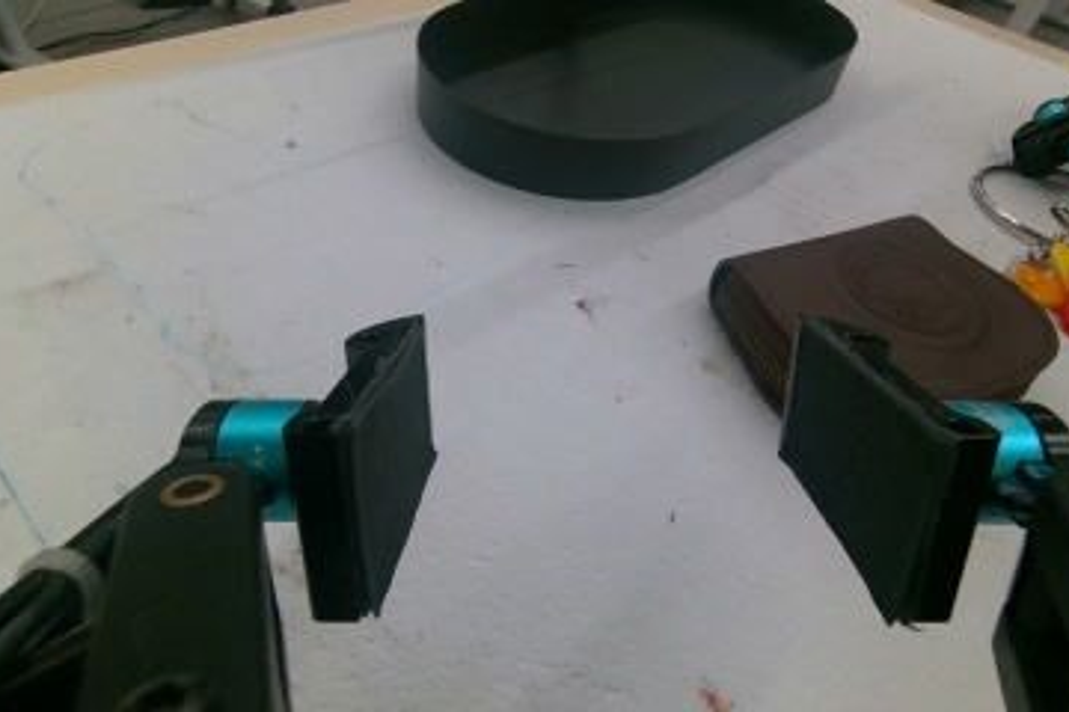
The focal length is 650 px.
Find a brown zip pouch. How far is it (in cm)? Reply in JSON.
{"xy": [883, 277], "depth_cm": 23.2}
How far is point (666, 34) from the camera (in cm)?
41.9
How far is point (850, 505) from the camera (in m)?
0.091
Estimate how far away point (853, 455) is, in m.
0.091
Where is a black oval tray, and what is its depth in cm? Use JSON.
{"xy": [589, 99], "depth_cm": 34.9}
